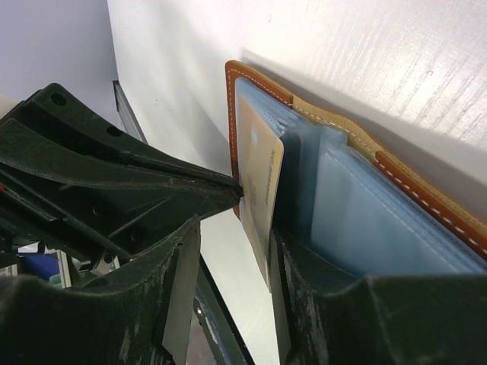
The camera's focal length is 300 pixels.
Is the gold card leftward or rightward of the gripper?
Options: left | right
right
